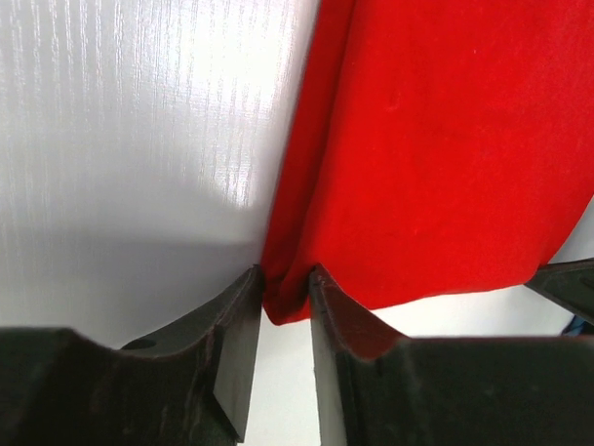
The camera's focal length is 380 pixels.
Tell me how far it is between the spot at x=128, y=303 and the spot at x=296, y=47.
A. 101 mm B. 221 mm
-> A
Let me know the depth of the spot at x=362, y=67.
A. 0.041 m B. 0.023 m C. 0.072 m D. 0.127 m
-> D
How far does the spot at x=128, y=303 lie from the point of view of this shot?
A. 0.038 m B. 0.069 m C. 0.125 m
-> C
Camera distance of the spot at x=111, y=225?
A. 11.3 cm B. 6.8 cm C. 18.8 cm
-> A
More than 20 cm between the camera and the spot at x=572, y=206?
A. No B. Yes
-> B
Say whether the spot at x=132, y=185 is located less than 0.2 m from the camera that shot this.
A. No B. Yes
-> B
